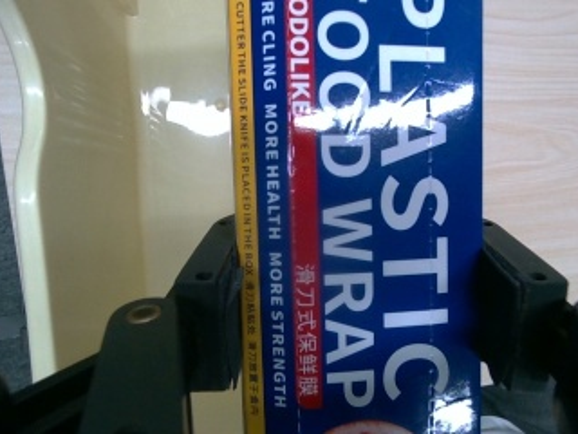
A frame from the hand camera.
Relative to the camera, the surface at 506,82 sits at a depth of 0.366 m.
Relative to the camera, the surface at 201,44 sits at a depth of 0.328 m.
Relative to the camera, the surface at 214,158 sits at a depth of 0.338 m.
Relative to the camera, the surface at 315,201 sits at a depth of 0.081 m.
